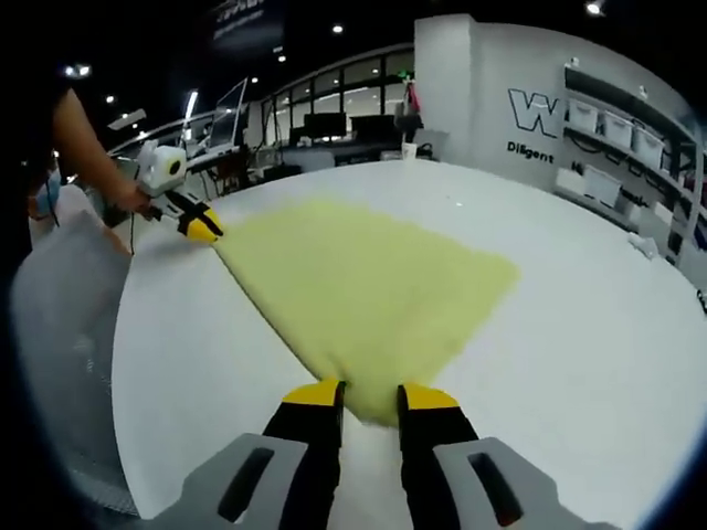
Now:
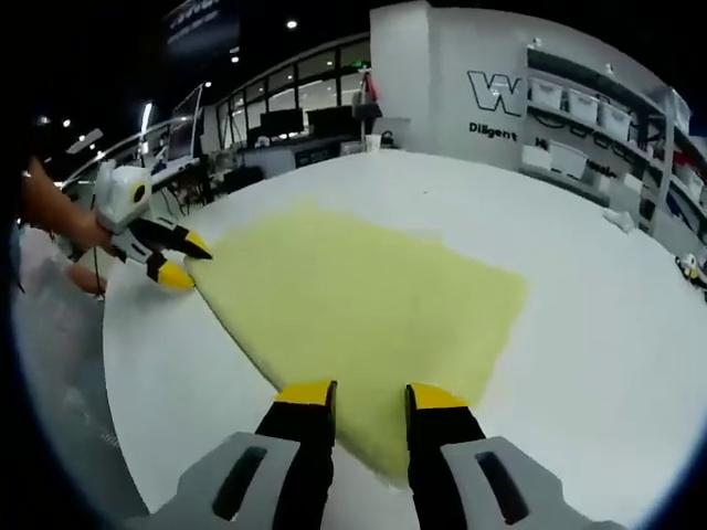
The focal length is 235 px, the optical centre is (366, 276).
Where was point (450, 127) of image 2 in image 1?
[488, 145]
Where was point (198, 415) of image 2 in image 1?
[191, 346]
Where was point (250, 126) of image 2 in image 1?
[293, 125]
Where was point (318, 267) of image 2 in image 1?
[330, 245]
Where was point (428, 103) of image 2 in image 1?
[468, 118]
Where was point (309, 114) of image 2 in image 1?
[353, 120]
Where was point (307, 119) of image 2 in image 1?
[351, 125]
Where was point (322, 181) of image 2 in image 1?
[353, 180]
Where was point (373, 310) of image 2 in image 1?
[370, 282]
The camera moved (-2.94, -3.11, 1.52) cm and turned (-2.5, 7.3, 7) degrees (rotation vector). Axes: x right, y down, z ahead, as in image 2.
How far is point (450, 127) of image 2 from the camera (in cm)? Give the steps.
Match in image 1: (488, 145)
Lens distortion: too large to triangulate
Depth by eye: about 204.9 cm
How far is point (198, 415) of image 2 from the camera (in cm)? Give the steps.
Match in image 1: (191, 346)
Lens distortion: too large to triangulate
Depth by eye: about 11.1 cm
